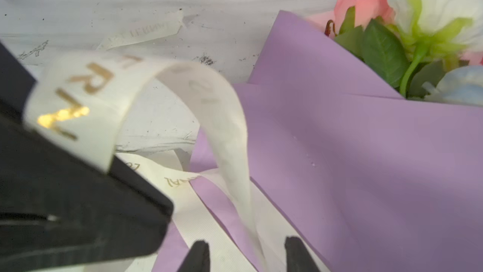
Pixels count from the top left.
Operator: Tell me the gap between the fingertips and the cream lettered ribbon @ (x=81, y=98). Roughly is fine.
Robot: Approx. 3 in
